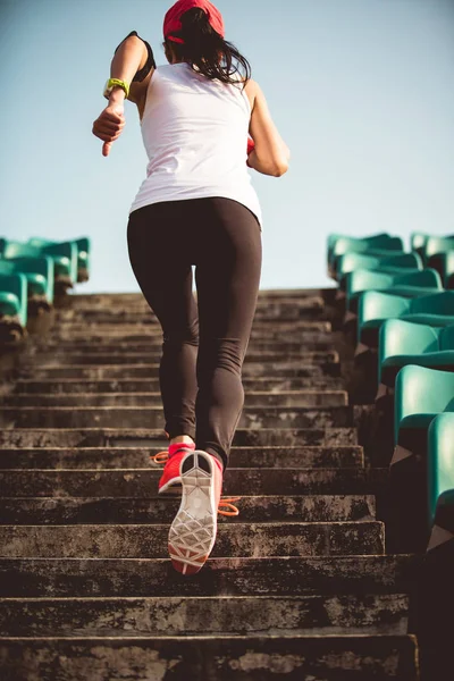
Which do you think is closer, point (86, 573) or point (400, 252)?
point (86, 573)

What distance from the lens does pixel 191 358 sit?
101 inches

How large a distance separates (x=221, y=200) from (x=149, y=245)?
0.75ft

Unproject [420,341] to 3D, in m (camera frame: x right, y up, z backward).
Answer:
(0.96, 0.00, -4.43)

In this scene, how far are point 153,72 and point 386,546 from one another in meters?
1.73

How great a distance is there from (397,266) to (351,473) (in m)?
4.78

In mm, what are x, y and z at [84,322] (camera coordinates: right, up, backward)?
(-1103, 136, -6887)

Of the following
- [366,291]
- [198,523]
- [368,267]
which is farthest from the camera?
[368,267]

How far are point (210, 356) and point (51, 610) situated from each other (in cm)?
76

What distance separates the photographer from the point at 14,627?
2236 mm

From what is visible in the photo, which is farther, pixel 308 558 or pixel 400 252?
pixel 400 252

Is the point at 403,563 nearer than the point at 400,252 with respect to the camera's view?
Yes

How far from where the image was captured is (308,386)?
16.4 feet

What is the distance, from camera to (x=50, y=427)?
4.38 meters

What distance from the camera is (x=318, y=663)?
1960 mm

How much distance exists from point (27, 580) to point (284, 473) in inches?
42.3

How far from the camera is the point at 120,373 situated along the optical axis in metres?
5.34

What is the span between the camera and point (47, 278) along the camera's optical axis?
23.1 ft

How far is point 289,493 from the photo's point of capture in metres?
3.20

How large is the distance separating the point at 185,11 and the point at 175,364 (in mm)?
984

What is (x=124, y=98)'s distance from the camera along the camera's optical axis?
7.39ft

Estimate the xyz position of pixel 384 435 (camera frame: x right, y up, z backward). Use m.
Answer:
(0.71, -0.43, -4.04)

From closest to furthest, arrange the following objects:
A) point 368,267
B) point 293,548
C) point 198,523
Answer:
point 198,523 → point 293,548 → point 368,267
